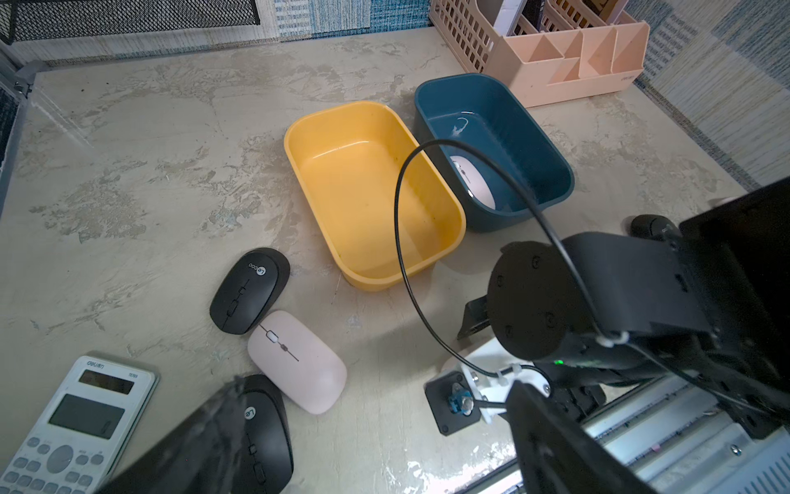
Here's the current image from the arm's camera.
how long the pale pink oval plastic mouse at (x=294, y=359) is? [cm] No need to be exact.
11 centimeters
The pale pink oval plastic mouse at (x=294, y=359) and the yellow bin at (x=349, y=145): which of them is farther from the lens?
the yellow bin
